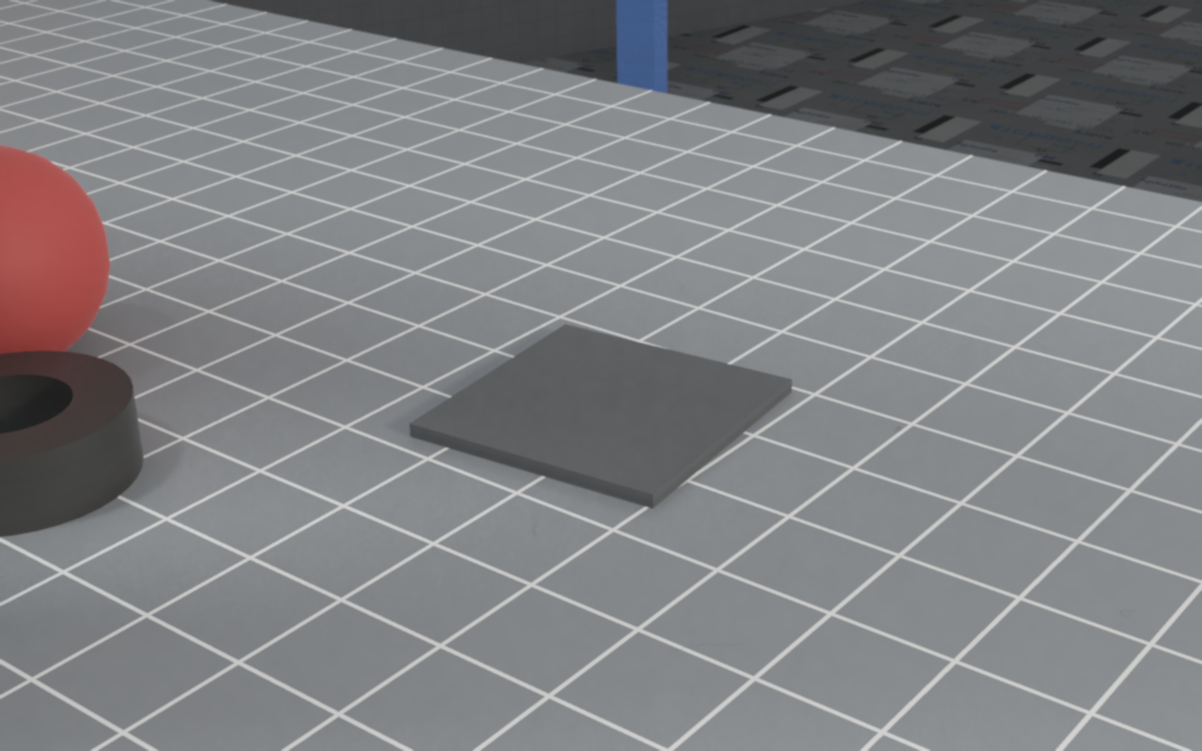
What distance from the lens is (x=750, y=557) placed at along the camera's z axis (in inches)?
15.05

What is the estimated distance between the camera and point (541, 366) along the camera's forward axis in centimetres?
46.3

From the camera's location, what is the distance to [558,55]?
344.2 centimetres

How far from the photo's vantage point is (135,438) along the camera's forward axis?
41.8cm

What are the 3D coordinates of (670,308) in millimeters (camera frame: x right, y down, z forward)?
(20, -19, 506)

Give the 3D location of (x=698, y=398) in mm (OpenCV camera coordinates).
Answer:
(25, 6, 444)

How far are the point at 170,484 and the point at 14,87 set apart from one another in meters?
0.37

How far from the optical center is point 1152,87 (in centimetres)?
318.1

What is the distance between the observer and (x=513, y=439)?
1.396 ft

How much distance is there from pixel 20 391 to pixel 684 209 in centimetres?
23.3

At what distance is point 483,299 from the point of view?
51.4 centimetres

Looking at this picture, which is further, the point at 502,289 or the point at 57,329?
the point at 502,289

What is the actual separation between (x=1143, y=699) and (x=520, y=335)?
0.700 ft

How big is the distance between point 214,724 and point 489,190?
0.984 feet

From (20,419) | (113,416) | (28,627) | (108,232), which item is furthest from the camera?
(108,232)

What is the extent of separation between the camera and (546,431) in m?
0.43

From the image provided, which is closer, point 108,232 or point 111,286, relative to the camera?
point 111,286

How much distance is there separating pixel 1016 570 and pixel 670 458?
3.36 inches

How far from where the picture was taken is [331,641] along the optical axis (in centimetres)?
35.6

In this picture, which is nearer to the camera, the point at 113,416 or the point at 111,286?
the point at 113,416

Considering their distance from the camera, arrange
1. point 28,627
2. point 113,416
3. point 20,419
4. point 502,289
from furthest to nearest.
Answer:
point 502,289 > point 20,419 > point 113,416 > point 28,627

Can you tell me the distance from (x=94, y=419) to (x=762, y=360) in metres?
0.17

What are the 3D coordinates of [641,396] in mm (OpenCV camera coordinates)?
(10, 5, 446)
